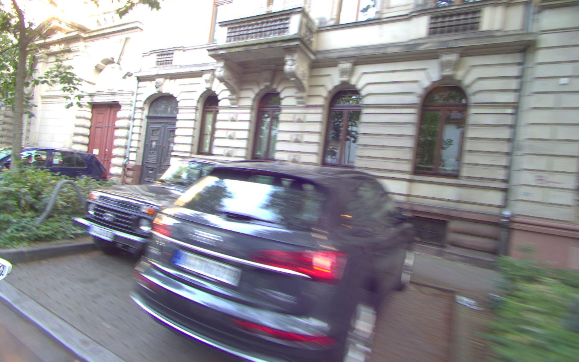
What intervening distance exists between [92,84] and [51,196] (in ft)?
39.3

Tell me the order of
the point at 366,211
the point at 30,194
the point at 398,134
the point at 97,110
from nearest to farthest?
the point at 366,211, the point at 30,194, the point at 398,134, the point at 97,110

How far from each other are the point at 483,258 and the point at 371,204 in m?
5.00

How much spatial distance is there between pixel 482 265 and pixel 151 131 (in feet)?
40.8

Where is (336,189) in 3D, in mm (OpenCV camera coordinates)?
(340, 6, 2197)

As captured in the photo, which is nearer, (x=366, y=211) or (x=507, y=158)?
(x=366, y=211)

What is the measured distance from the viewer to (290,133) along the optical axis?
9.03 metres

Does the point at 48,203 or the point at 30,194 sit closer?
the point at 48,203

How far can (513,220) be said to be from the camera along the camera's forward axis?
618 centimetres

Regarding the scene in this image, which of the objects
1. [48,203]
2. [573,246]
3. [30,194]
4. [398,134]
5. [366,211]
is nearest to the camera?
[366,211]

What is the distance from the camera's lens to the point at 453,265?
21.0 feet

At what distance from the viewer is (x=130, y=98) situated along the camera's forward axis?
504 inches

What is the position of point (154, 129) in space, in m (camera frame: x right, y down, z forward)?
(-5.75, -2.41, 12.55)

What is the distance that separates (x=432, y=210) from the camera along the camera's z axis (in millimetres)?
7046

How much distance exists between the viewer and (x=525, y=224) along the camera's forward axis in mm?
6092

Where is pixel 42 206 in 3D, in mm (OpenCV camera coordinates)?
(-3917, 263, 4698)

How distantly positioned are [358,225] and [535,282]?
9.89 ft

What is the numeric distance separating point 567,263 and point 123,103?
50.2ft

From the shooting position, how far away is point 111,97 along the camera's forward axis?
44.2 ft

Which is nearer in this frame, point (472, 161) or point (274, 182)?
point (274, 182)

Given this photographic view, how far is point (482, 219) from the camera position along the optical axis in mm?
6490

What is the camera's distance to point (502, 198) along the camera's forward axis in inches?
253

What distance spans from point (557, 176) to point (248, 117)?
795 centimetres
